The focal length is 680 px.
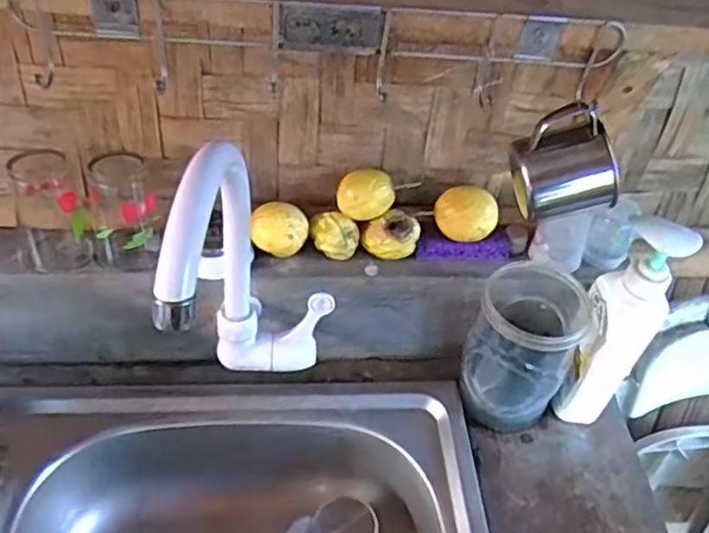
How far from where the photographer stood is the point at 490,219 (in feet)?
2.195

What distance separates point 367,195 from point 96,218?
0.253 m

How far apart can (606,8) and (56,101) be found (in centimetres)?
47.6

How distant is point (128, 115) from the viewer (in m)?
0.639

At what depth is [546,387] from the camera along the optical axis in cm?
65.7

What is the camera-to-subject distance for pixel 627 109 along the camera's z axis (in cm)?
62.5

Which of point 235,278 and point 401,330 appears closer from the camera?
point 235,278

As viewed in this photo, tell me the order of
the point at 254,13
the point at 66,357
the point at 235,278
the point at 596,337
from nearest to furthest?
the point at 254,13 → the point at 235,278 → the point at 596,337 → the point at 66,357

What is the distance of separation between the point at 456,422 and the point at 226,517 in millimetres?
286

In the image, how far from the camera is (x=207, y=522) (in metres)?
0.754

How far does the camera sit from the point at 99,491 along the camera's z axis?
2.245ft

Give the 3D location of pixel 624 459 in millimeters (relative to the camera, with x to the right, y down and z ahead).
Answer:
(266, 190, 671)

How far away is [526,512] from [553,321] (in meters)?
0.183

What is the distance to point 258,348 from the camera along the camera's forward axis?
62.2cm

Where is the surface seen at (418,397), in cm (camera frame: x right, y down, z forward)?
(6.5, 13.3, 69.3)

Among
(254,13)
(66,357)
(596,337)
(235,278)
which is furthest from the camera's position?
(66,357)

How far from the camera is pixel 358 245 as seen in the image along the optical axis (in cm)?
68.6

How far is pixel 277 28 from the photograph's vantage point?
1.304 feet

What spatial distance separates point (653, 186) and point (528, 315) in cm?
19.7

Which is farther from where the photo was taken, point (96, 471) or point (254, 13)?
point (96, 471)

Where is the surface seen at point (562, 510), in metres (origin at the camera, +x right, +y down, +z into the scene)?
(0.192, 0.225, 0.629)

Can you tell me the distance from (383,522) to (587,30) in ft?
1.700
